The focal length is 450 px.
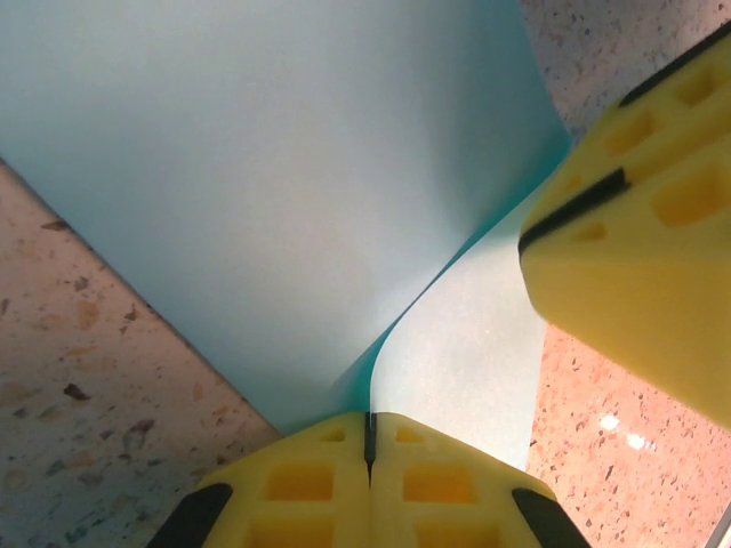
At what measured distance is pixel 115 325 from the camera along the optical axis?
6.9 centimetres

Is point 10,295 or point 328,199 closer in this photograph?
point 10,295

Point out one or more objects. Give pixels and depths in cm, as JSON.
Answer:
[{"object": "sheet", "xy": [274, 183], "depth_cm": 7.8}]

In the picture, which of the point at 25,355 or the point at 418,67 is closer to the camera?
the point at 25,355

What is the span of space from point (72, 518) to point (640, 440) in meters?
0.167

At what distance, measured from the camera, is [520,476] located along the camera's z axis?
0.213 ft

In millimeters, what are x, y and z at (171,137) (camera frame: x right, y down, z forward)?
(-30, -21, 69)

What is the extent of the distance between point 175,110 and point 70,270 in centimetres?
2.9

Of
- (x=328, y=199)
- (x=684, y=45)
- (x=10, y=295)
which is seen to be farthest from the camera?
(x=684, y=45)

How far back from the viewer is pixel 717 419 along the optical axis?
0.212 feet

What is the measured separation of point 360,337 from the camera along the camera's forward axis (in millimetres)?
92

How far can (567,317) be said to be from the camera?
0.078 m

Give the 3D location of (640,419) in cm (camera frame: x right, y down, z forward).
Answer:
(9.5, 5.1, 15.3)

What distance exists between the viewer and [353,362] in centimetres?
9.2

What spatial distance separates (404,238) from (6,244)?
0.066m

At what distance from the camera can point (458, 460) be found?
0.070 m

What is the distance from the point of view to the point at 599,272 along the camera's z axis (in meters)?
0.066

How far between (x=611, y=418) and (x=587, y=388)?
0.020 metres
